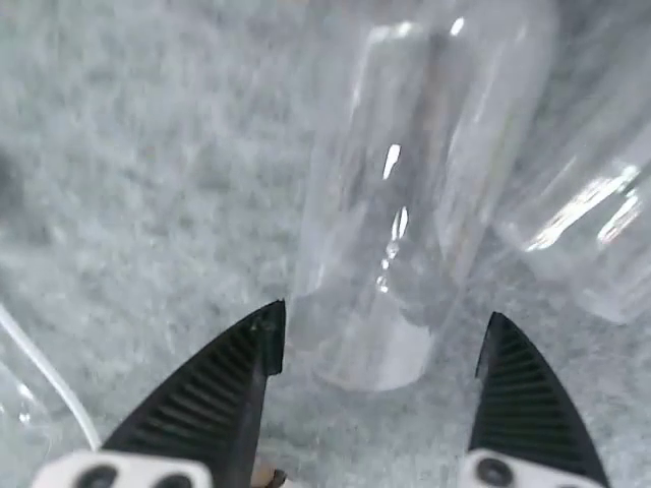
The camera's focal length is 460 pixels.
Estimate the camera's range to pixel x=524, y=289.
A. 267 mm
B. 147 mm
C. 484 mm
B
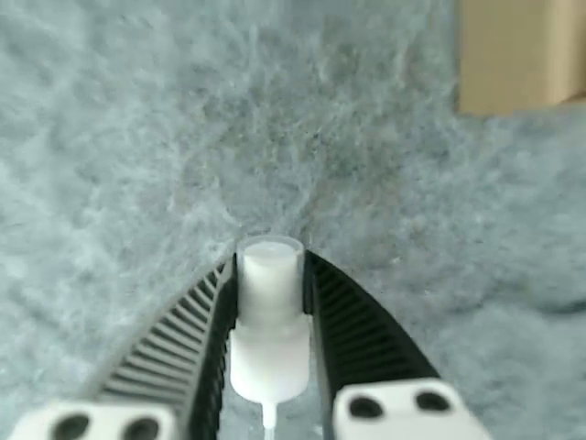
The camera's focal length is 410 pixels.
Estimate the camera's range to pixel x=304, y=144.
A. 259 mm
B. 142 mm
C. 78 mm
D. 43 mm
B
